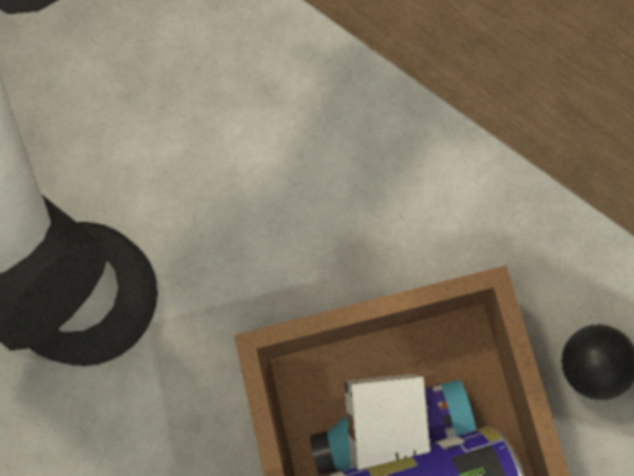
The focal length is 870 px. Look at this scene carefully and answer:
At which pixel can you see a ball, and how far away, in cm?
[600, 361], 61.3 cm

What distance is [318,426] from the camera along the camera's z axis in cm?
67.1

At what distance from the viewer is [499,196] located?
0.705 m

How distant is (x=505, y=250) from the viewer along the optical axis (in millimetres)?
694

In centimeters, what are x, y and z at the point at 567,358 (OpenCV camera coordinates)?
(18.5, 8.9, 63.2)

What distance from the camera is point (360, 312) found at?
616 mm

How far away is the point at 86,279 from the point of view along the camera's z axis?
22.29 inches

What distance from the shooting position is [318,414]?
673 mm

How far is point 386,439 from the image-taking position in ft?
1.838

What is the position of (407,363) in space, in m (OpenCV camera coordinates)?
(0.071, 0.098, 0.676)

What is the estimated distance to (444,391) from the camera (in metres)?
0.626

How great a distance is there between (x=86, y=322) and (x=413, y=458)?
0.263 metres
